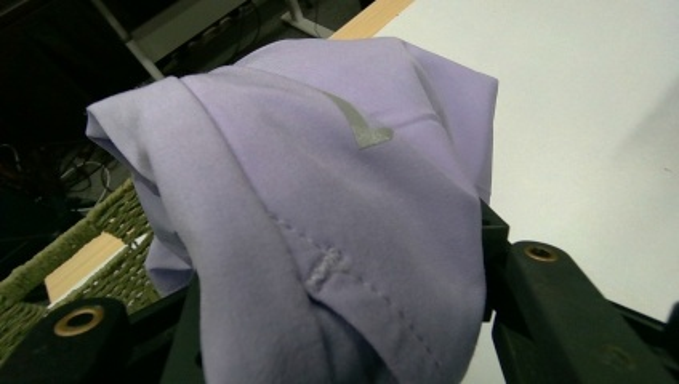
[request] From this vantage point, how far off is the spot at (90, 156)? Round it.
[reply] The camera is 172 cm from the spot at (90, 156).
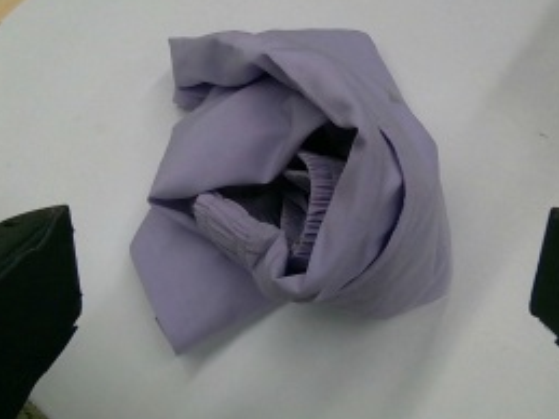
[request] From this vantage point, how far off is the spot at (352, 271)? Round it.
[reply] The camera is 16 cm from the spot at (352, 271).
